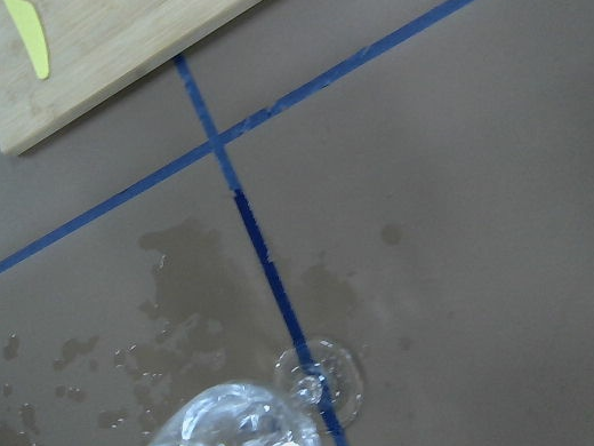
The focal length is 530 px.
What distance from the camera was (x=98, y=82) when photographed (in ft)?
1.441

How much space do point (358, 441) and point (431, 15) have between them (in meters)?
0.309

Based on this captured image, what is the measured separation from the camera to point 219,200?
422 mm

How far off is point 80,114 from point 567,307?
41.0cm

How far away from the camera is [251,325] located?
41.1cm

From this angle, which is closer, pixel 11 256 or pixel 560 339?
pixel 560 339

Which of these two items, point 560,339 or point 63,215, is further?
point 63,215

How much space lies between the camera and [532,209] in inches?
14.00

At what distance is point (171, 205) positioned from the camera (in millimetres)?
435

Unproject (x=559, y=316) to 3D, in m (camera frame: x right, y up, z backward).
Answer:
(0.169, -0.060, -0.349)

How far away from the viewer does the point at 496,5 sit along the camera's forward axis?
364 mm

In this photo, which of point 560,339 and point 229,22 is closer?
point 560,339

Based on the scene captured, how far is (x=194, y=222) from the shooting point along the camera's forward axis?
428mm

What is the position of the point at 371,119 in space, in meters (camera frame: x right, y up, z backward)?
(0.055, 0.076, -0.387)

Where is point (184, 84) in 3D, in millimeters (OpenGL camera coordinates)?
(-94, 116, -434)

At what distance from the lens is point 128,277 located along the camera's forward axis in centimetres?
44.5

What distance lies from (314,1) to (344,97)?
0.263ft

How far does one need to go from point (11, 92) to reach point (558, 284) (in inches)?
18.53

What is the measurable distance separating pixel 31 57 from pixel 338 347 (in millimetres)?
364

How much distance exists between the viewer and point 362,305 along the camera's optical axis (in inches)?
15.22

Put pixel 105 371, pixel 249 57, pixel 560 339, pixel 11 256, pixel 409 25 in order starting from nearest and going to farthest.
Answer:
1. pixel 560 339
2. pixel 409 25
3. pixel 249 57
4. pixel 105 371
5. pixel 11 256

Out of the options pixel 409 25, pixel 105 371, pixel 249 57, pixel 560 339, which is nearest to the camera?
pixel 560 339

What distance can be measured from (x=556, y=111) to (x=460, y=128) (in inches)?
2.37
